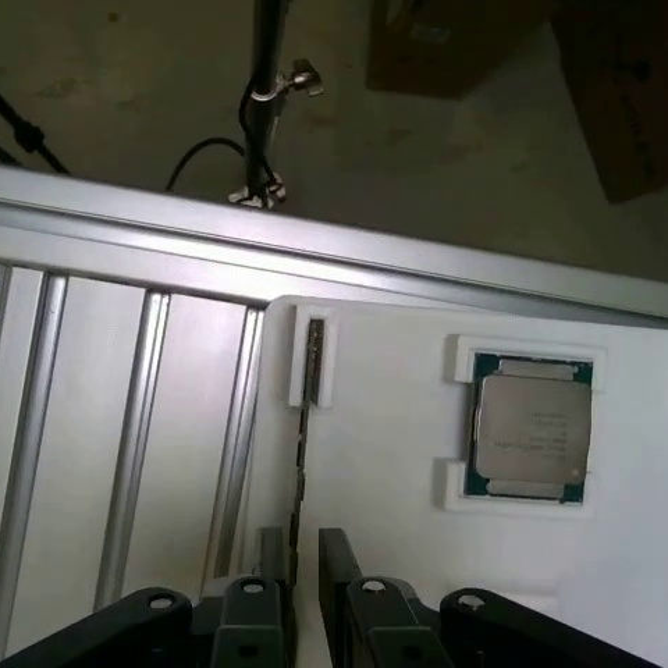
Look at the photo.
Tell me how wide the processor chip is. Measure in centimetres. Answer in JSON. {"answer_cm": 4.3}
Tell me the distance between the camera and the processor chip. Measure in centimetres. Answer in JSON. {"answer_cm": 19.8}
